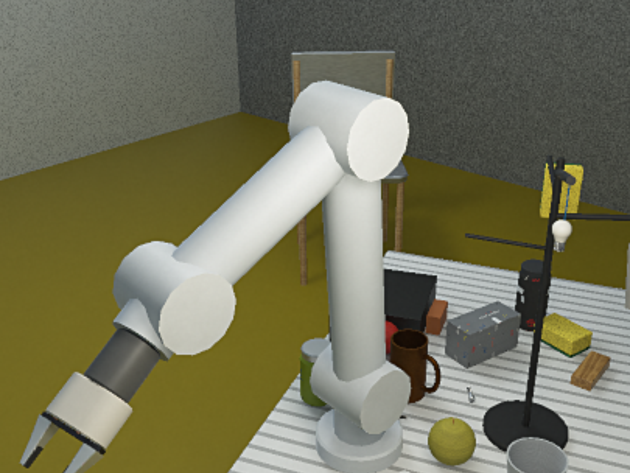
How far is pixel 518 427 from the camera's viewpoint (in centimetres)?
127.7

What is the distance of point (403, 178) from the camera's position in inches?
115.04

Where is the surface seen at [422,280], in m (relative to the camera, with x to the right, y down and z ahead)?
(0.231, 0.096, 1.648)

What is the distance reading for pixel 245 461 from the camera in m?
1.233

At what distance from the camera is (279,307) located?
115.88 inches

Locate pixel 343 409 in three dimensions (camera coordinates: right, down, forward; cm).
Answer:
(4.3, 26.5, 117.3)

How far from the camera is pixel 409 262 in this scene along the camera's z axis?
1861mm

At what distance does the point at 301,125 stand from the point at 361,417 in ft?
1.463

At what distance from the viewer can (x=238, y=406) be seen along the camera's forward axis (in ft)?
7.853

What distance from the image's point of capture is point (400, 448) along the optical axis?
4.029 ft

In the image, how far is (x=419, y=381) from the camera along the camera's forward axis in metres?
1.348

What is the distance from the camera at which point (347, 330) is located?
1.115m

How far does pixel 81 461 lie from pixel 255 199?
0.364m

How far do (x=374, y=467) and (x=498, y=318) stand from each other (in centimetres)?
43.3

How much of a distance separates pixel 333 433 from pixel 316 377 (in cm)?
10.5

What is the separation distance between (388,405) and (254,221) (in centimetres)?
40.1

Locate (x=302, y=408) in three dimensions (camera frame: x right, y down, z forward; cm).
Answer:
(-2.2, 30.3, 135.3)
